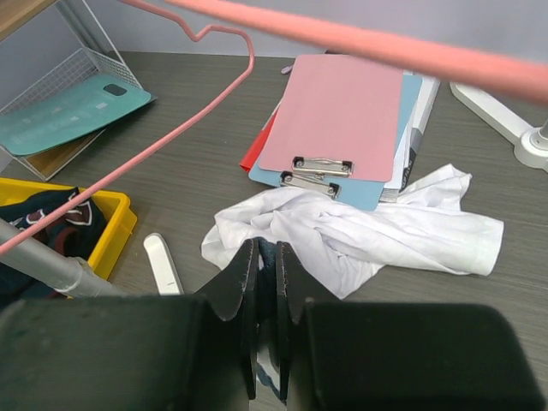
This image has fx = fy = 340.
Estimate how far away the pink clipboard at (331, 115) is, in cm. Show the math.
Real size: about 21.5 cm
Endpoints: (279, 110), (396, 122)
Apparent size = sqrt((396 - 279)^2 + (122 - 110)^2) = 118 px
Depth = focal length * real size / apparent size = 340 * 21.5 / 118 = 61.9 cm
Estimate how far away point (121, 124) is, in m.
0.76
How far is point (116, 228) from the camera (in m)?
0.54
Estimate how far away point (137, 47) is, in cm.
91.5
